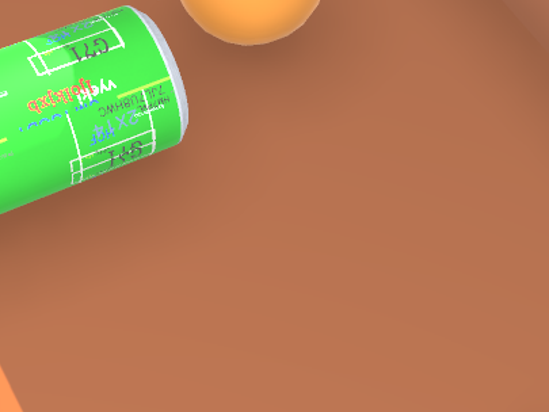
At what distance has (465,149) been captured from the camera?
533 millimetres

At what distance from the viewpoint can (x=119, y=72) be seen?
1.589 ft

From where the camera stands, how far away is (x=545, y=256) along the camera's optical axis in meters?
0.505

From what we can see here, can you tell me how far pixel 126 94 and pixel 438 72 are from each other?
135mm

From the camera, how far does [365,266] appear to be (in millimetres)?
500

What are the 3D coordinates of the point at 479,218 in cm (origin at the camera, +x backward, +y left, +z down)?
(-51.4, -7.4, 0.5)

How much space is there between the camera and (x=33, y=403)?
46.5 cm

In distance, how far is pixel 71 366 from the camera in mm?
473

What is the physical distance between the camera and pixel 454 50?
1.847 feet

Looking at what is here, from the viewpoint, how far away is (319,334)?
0.483 metres

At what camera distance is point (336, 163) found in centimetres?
52.7

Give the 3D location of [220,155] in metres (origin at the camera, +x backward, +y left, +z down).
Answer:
(-0.528, 0.020, -0.019)

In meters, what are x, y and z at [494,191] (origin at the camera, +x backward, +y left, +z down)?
(-0.522, -0.080, -0.005)
